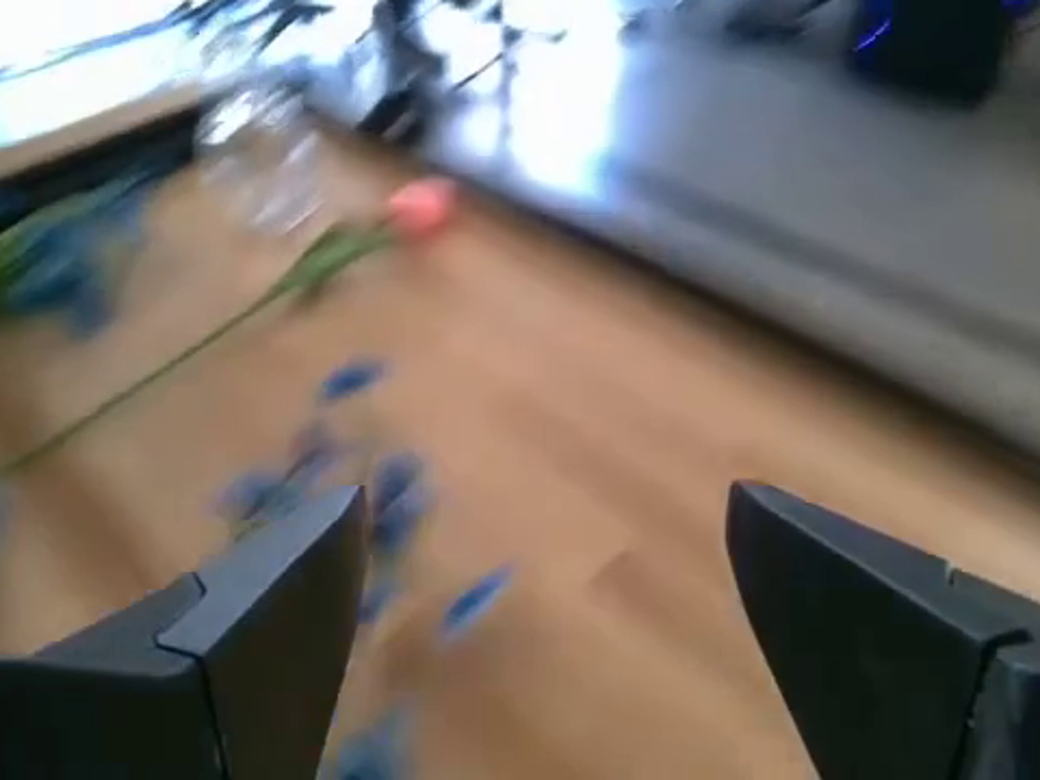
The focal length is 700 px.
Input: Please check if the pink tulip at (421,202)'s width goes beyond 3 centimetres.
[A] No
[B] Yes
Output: B
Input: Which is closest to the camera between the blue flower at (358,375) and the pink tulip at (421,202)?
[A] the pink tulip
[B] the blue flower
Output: B
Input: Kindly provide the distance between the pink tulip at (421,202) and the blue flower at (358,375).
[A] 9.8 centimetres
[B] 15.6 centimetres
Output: B
